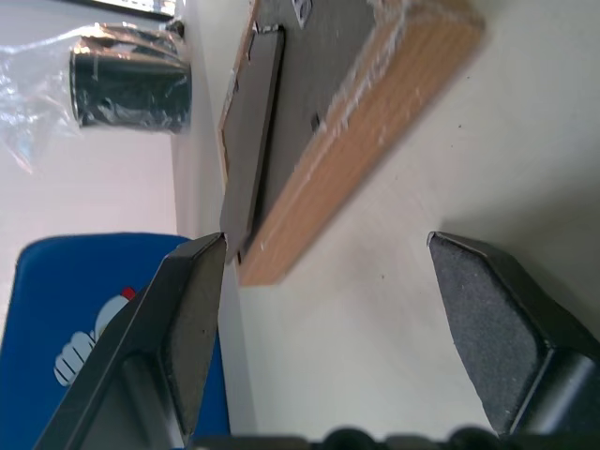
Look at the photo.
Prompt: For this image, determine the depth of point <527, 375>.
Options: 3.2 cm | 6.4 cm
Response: 6.4 cm

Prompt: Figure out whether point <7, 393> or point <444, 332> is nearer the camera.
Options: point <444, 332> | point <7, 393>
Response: point <444, 332>

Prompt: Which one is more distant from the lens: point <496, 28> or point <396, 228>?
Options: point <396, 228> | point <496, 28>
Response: point <396, 228>

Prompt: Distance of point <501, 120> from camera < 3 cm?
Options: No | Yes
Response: No

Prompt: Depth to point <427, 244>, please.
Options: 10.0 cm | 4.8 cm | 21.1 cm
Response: 10.0 cm

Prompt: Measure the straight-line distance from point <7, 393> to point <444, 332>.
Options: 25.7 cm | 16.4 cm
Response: 25.7 cm

